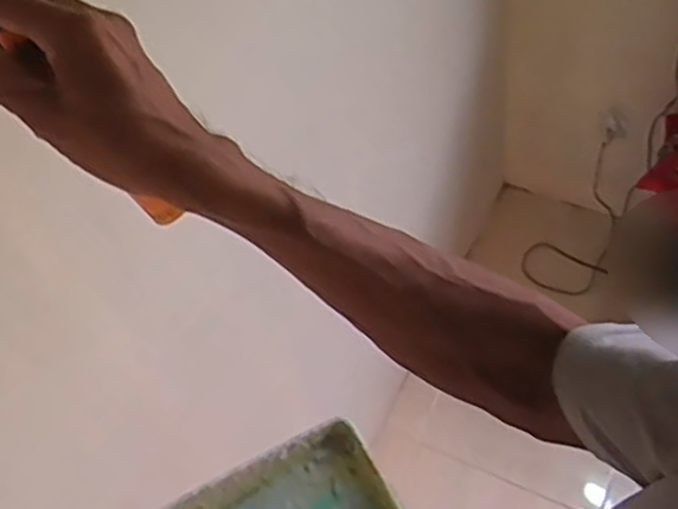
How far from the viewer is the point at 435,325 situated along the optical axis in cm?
43.0

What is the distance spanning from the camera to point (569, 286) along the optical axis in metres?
2.388

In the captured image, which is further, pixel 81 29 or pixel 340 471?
pixel 340 471

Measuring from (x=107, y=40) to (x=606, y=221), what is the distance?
219.4 centimetres

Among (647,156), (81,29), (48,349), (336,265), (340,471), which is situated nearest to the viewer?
(81,29)

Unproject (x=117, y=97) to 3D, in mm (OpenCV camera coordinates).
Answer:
(-105, -75, 378)

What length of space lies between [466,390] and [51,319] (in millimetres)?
518

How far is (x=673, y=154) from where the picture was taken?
179.7 cm

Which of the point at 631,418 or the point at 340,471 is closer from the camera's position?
the point at 631,418

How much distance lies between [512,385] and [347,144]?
73.75 inches

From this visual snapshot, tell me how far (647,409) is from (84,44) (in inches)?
12.45

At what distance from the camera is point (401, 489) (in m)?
2.048

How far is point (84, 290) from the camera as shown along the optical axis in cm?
86.1

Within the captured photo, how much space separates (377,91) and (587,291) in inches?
35.84

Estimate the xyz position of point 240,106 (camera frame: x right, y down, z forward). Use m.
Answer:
(-0.281, -0.428, 2.246)

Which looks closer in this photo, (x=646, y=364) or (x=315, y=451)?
(x=646, y=364)

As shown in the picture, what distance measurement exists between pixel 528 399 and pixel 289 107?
1816 mm

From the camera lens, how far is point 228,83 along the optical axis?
2160mm

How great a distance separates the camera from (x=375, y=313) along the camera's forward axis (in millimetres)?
433

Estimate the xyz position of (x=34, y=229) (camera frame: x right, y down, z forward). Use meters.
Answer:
(-0.290, -0.026, 0.778)

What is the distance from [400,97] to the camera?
6.935 feet

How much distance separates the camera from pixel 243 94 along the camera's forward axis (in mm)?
2205

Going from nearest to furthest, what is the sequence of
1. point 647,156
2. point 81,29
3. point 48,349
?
point 81,29 < point 48,349 < point 647,156
